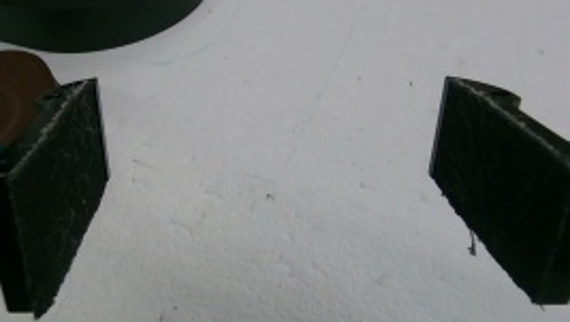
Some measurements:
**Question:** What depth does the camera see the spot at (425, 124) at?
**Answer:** Approx. 21.8 cm

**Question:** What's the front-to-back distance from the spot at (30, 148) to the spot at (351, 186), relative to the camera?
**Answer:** Approx. 12.1 cm

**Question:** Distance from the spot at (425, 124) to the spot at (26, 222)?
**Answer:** Approx. 18.2 cm

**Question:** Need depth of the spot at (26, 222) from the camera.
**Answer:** Approx. 7.1 cm

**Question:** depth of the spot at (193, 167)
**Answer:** Approx. 20.0 cm

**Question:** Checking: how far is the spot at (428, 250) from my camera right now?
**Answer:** Approx. 17.6 cm

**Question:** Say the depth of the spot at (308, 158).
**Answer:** Approx. 20.4 cm

